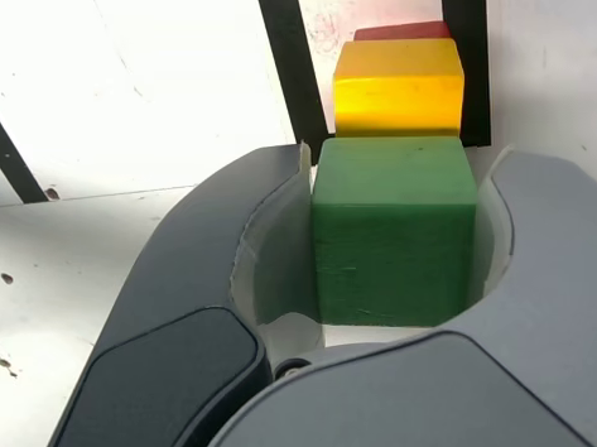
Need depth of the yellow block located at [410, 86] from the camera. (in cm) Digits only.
15.3
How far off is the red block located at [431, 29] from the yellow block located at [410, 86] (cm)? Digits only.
7.4
